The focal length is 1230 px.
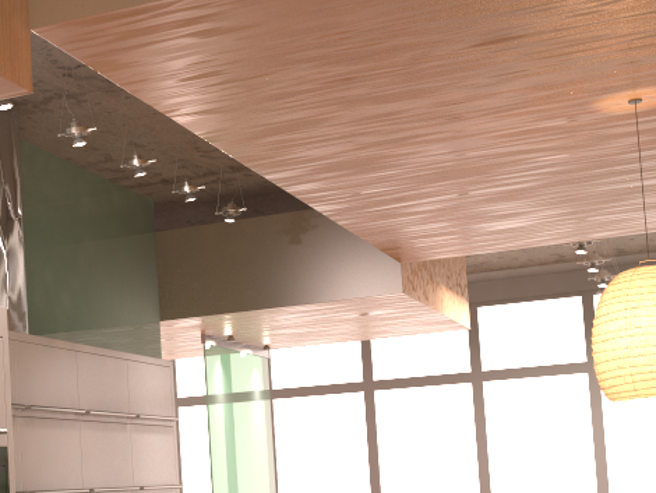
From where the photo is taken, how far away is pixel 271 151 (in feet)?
15.5

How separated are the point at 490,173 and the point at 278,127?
127 cm

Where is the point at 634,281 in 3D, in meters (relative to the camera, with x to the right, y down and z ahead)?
(1.01, 0.12, 4.26)

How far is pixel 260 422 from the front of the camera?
30.9 ft

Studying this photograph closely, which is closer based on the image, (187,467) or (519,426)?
(519,426)

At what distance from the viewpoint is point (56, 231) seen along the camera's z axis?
6.57 m

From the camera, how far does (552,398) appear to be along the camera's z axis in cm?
1133

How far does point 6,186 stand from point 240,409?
152 inches

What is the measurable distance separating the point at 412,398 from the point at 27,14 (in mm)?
8753

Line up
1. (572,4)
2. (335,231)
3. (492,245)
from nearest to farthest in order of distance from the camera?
(572,4) < (492,245) < (335,231)

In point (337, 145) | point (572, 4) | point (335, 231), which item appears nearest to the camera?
point (572, 4)

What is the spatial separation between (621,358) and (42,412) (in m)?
2.57

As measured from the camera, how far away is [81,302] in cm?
674

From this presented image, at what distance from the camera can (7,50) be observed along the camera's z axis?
3.19m

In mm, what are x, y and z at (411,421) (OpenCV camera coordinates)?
(779, 1638, 11649)

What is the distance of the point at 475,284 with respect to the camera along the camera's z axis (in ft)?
38.2

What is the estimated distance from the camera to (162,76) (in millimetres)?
3787

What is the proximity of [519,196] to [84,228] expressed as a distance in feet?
8.11

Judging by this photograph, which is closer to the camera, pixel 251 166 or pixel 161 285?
pixel 251 166

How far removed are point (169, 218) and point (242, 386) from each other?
148 cm

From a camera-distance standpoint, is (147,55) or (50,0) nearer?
(50,0)

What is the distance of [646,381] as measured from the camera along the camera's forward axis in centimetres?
416

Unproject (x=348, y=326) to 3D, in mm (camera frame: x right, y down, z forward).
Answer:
(139, 554, 8645)
